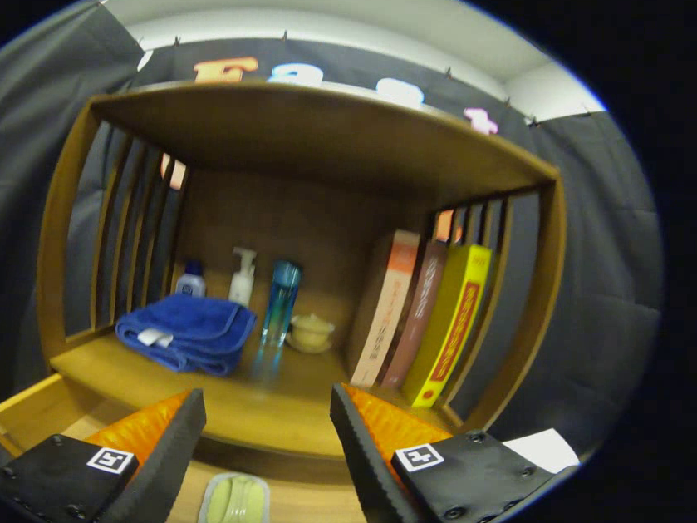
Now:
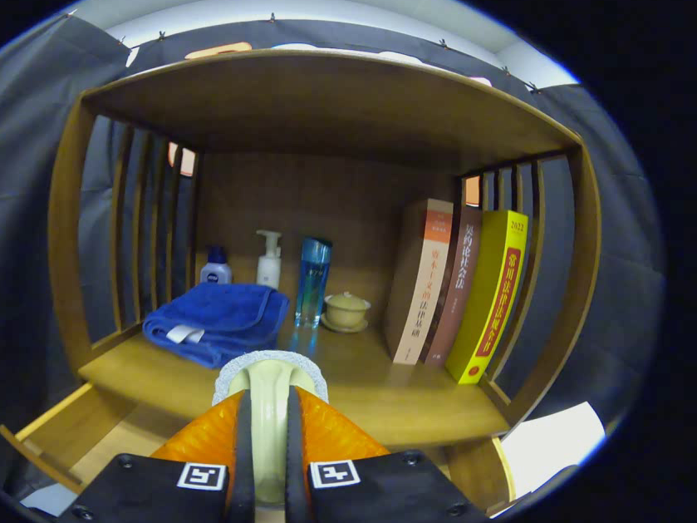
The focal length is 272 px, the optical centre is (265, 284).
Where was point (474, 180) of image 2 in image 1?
[447, 214]
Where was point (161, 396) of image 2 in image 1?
[125, 392]
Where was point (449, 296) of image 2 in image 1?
[408, 324]
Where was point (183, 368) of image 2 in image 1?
[149, 369]
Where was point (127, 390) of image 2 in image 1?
[94, 384]
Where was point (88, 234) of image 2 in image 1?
[76, 232]
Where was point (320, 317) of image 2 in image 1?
[285, 336]
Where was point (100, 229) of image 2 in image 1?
[87, 229]
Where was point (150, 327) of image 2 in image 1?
[123, 328]
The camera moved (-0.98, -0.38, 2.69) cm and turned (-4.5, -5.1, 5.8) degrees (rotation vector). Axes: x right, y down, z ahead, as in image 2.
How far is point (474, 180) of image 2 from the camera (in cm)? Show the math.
In image 1: (447, 214)
Lens distortion: too large to triangulate
Depth by eye ≈ 36.5 cm
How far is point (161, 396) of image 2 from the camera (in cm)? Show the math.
In image 1: (125, 392)
Lens distortion: too large to triangulate
Depth by eye ≈ 26.4 cm
